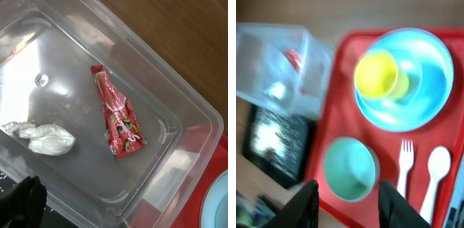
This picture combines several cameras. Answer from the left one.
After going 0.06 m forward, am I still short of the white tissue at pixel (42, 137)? yep
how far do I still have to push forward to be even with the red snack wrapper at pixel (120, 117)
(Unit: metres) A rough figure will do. 0.19 m
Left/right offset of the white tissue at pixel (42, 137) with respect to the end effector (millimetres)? 122 mm to the left
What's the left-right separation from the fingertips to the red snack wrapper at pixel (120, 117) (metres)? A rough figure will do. 0.03 m to the left
